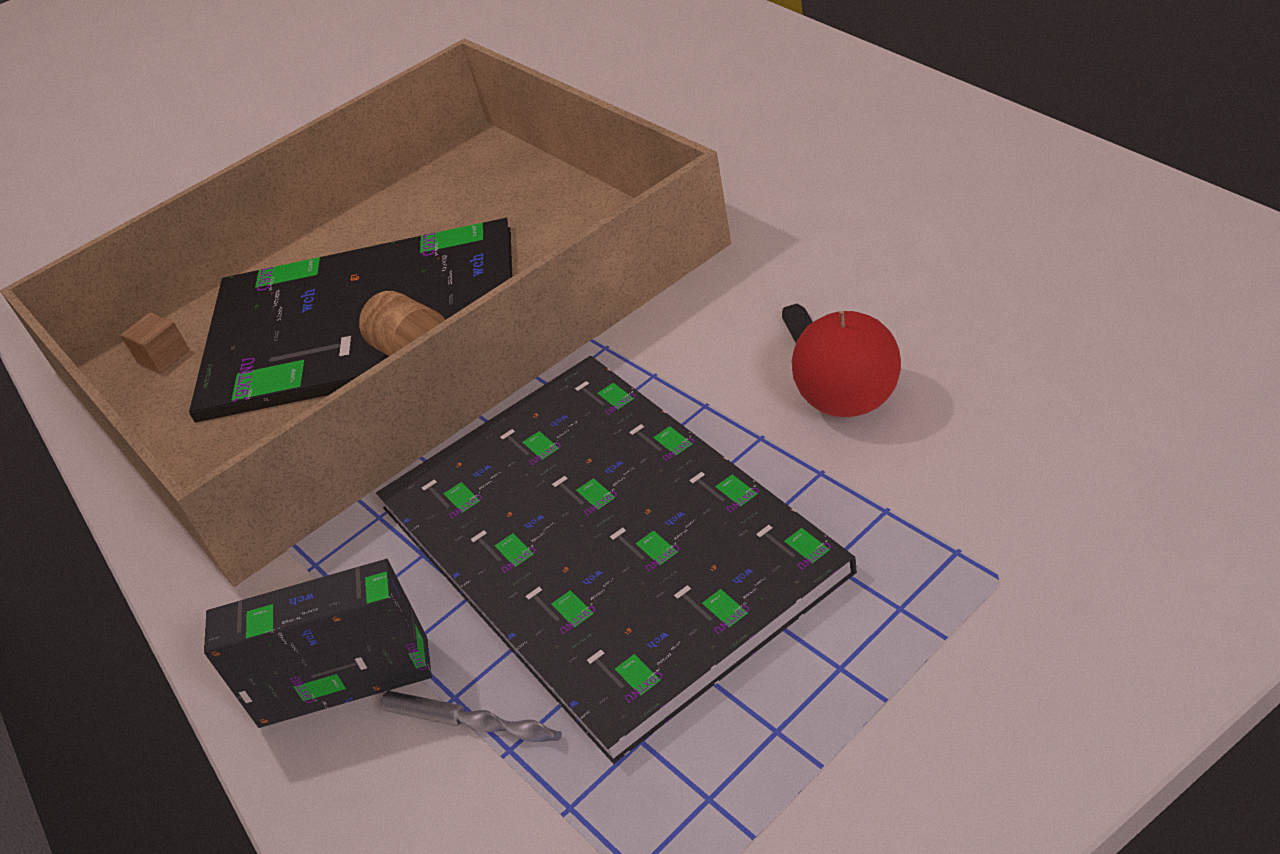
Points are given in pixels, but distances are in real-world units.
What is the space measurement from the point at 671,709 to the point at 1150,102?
1805mm

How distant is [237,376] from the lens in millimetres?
832

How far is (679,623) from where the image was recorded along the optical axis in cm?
61.7

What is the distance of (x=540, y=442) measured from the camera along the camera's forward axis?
729mm

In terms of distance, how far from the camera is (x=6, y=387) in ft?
6.734

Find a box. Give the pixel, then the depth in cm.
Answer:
[318, 643], 60.1 cm

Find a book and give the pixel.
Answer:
[613, 550]

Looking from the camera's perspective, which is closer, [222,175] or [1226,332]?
[1226,332]

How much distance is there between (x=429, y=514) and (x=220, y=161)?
0.532 m

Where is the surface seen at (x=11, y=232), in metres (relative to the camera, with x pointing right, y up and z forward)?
(-0.539, 0.167, 1.056)

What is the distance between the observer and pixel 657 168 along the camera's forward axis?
0.867 m

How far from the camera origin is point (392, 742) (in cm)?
61.5

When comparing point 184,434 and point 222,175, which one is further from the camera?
point 222,175

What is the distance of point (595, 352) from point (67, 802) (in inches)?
40.25

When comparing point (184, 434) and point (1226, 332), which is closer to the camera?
point (1226, 332)

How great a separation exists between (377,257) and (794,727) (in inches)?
19.57

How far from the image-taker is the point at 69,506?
1.809m

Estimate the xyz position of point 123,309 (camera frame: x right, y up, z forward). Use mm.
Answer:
(-380, 86, 905)

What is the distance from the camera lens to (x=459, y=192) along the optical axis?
0.967 m
